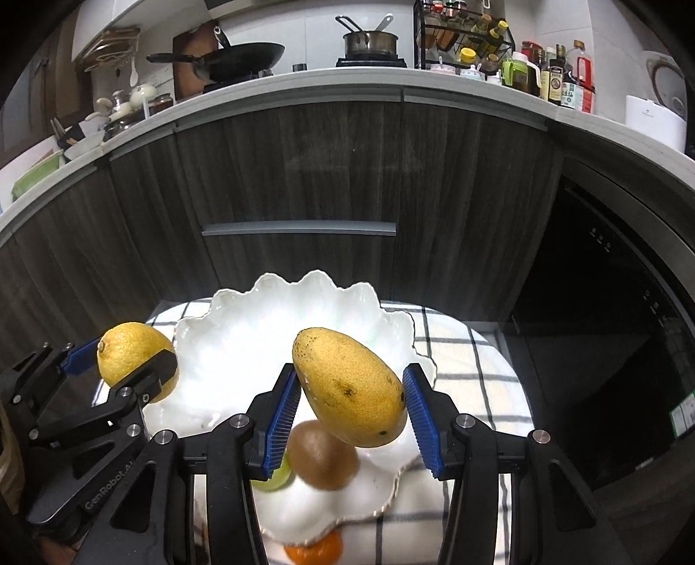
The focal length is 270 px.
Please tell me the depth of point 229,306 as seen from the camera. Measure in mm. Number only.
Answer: 306
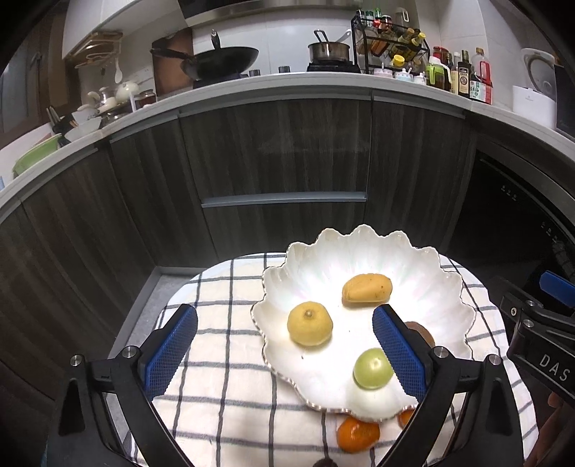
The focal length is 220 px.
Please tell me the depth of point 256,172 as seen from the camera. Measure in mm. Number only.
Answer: 689
